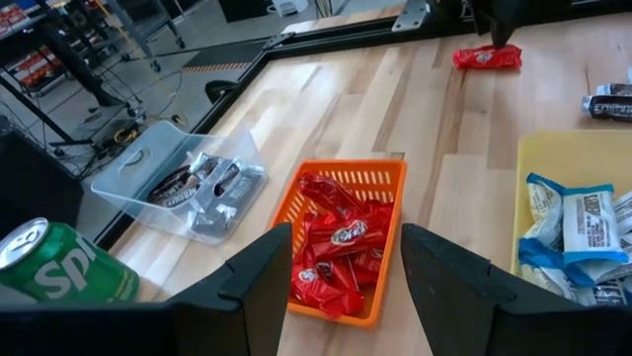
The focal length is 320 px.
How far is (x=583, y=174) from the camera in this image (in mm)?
262

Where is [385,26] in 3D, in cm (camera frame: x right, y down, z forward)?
(12.9, -29.8, 61.4)

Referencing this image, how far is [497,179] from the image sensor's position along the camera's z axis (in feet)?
1.034

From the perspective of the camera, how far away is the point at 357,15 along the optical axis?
69.8 cm

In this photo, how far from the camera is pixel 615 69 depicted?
36.4cm

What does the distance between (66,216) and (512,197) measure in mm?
2691

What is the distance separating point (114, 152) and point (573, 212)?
10.863 feet

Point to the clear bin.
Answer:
(188, 188)

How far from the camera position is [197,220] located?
1.191ft

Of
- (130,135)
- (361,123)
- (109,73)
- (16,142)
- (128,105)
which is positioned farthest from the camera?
(109,73)

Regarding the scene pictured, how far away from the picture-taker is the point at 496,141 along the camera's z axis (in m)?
0.348

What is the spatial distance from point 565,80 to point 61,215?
269.5 centimetres

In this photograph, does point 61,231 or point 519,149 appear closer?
point 519,149

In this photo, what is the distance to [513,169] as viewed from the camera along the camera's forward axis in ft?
1.040

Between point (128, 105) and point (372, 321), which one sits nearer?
point (372, 321)

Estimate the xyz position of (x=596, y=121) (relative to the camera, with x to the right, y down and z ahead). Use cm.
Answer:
(28.4, -6.1, 32.4)

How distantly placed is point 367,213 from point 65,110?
15.654 ft

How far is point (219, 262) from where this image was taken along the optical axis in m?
0.359
